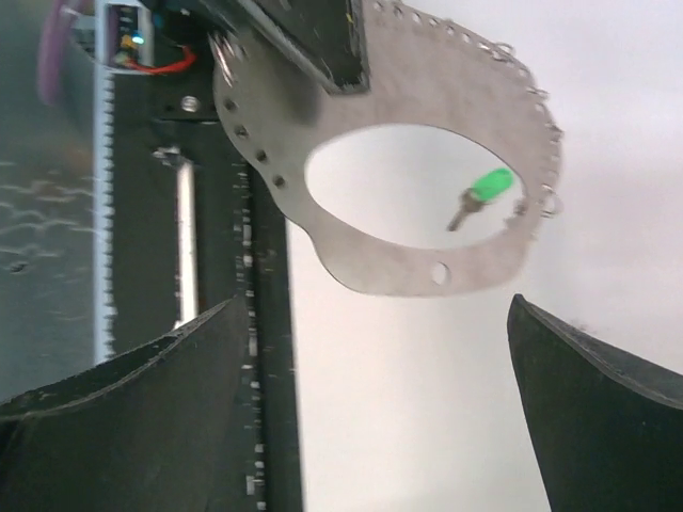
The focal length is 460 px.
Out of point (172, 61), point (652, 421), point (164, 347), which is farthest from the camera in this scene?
point (172, 61)

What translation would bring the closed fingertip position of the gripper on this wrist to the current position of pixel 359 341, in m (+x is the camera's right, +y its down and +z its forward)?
(0.006, 0.063, 0.282)

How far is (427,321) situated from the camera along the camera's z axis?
17.34 inches

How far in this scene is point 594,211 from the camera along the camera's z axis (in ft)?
1.574

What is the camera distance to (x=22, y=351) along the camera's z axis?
1.292 ft

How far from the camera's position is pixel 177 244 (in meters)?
0.422

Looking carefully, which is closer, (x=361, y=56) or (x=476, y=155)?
(x=361, y=56)

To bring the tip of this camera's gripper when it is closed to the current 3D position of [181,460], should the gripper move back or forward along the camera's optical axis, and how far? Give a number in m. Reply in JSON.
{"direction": "back", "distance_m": 0.046}

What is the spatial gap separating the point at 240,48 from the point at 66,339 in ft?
1.118

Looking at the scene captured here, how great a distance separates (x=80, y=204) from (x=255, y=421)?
242 millimetres

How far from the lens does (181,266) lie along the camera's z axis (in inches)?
16.49

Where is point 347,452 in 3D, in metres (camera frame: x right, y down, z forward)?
(0.006, 0.177, 0.414)

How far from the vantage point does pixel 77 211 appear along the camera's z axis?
416 millimetres

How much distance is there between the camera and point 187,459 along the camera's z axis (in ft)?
0.345

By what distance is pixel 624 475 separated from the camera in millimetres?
74

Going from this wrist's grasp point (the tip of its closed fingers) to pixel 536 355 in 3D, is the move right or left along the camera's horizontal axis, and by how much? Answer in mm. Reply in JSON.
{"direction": "right", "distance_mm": 40}

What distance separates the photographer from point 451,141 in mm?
473

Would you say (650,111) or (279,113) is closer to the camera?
(279,113)

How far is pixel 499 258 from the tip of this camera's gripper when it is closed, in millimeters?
79

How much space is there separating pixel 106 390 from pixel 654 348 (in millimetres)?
540

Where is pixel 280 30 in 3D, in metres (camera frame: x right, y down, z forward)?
(-0.019, -0.070, 0.144)

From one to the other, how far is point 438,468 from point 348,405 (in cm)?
10.3

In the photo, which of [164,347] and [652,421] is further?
[164,347]

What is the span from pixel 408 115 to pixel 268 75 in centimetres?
5.5

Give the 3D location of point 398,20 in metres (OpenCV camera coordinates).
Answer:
(0.022, -0.090, 0.173)

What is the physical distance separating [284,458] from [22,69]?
0.416m

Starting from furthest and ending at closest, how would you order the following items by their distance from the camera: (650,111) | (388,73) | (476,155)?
(650,111), (476,155), (388,73)
